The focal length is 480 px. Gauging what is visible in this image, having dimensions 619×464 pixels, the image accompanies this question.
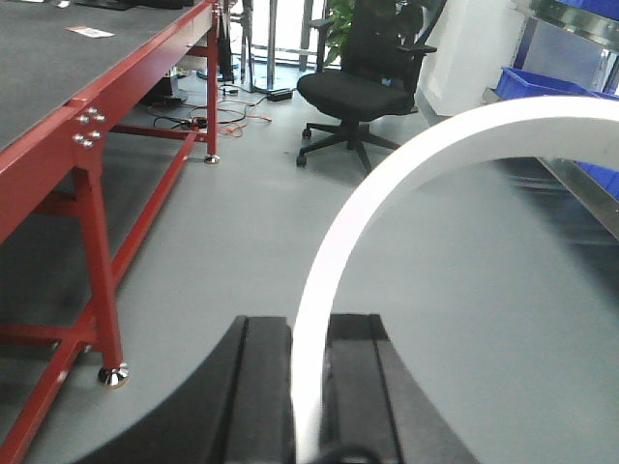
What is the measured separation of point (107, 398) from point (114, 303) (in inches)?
10.57

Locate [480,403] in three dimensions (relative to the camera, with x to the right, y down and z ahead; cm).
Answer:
(51.6, 55.1, 137.8)

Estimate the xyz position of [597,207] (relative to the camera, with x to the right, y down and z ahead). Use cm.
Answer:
(110.1, -1.0, 178.9)

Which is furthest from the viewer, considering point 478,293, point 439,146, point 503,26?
point 503,26

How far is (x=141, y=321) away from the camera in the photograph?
1.501m

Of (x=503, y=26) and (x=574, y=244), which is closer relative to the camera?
(x=574, y=244)

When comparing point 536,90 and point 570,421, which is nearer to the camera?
point 570,421

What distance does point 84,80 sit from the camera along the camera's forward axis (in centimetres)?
102.8

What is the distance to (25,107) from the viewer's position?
87.4cm

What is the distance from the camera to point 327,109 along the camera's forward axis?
2.294 metres

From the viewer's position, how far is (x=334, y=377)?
86 mm

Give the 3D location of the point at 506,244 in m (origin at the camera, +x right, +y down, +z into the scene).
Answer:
(0.895, 0.147, 2.087)

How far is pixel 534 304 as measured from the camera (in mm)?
1769

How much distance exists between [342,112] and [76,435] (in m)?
1.645

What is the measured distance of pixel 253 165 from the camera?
2464 millimetres

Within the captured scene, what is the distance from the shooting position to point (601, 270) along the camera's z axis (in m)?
2.000

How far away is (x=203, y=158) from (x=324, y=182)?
0.635 meters

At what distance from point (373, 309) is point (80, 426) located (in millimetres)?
936

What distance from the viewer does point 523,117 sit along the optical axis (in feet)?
0.385

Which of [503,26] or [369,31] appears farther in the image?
[503,26]

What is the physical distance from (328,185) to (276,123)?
78.2 cm

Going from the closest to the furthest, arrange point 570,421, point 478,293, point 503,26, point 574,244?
point 570,421 → point 478,293 → point 574,244 → point 503,26

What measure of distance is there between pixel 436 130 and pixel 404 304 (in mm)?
1644
